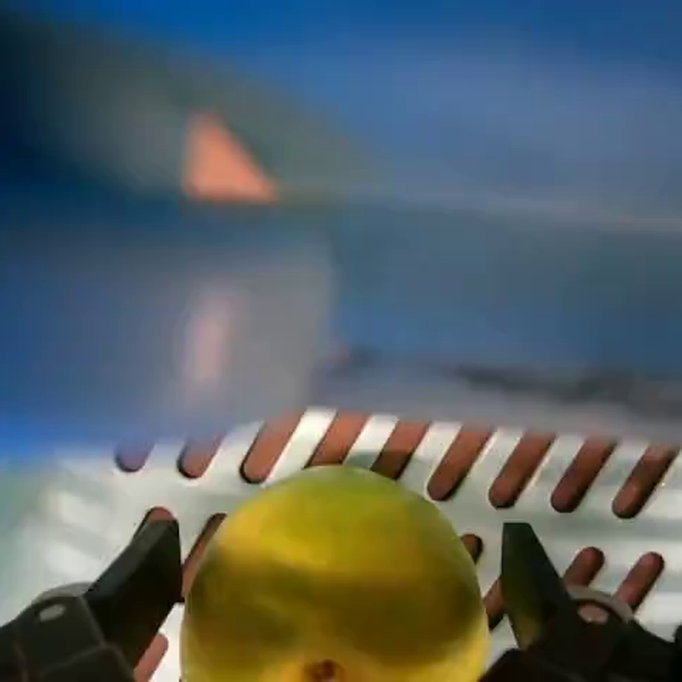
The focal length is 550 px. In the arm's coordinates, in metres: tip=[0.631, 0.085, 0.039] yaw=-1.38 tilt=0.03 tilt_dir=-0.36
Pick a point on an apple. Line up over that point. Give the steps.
Apple: pixel (334, 580)
Spot straight below the gripper: (345, 527)
Error right in the picture ≈ -0.001 m
Error up in the picture ≈ 0.001 m
Picture right, in the arm's axes = (cos(yaw), sin(yaw)) = (cos(-1.38), sin(-1.38)) = (0.190, -0.982)
Picture up, in the arm's axes = (-sin(yaw), cos(yaw)) = (0.982, 0.190)
Move = error right * picture right + error up * picture up = -0.001 * (0.190, -0.982) + 0.001 * (0.982, 0.190) = (0.001, 0.001) m
Target = tip + move = (0.631, 0.085) + (0.001, 0.001) = (0.632, 0.086) m
Length of the move = sqrt(0.001^2 + 0.001^2) = 0.001 m
Already lined up (within 0.02 m)? 0.001 < 0.02, so yes
